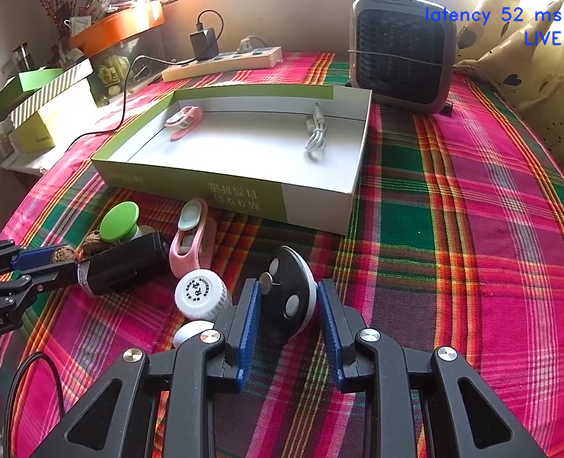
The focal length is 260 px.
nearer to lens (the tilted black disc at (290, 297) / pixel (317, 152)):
the tilted black disc at (290, 297)
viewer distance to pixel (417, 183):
177 mm
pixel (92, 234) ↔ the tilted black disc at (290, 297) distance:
146 mm
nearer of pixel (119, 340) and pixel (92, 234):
pixel (119, 340)
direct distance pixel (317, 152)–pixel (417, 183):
86 mm
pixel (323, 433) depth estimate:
89 mm
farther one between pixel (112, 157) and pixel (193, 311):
pixel (112, 157)
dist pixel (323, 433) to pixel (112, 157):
289 mm
